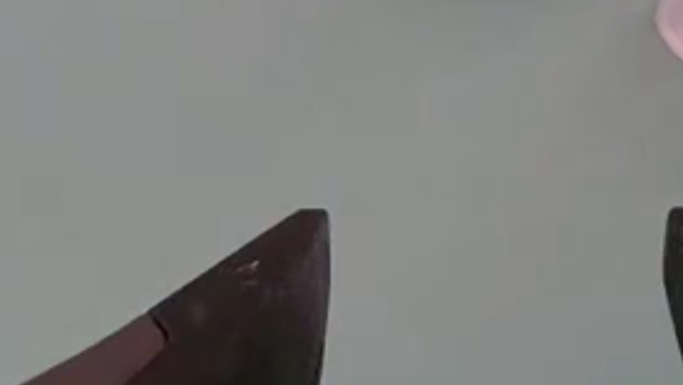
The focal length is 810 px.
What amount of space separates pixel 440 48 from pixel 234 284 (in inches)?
9.25

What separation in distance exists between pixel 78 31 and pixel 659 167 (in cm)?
21.8

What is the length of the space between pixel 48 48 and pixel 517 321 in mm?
184

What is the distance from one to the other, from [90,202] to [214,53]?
0.224 feet

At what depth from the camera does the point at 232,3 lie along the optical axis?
11.85 inches

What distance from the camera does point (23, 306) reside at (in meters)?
0.248

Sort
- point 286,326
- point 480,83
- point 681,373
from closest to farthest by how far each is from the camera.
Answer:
point 286,326
point 681,373
point 480,83

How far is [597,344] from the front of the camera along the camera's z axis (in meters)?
0.265

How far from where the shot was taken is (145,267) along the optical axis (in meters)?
0.257

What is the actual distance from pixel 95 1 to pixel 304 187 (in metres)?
0.103

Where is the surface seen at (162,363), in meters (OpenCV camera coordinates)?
(-0.014, 0.014, 0.069)

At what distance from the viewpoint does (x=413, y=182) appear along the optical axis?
0.921 ft

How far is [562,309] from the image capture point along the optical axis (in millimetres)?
269

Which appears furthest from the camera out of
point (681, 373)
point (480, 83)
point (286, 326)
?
point (480, 83)

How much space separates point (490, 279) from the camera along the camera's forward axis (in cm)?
27.0

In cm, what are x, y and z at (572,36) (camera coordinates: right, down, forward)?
(9.4, -6.4, 31.7)

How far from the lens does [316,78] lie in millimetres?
293

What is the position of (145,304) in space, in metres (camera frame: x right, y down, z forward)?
(-0.058, 0.033, 0.253)

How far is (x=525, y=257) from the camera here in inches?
10.81

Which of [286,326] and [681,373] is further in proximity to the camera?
[681,373]

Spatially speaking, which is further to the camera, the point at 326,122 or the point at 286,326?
the point at 326,122

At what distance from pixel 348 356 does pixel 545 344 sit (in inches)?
2.54

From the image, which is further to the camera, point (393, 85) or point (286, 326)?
point (393, 85)
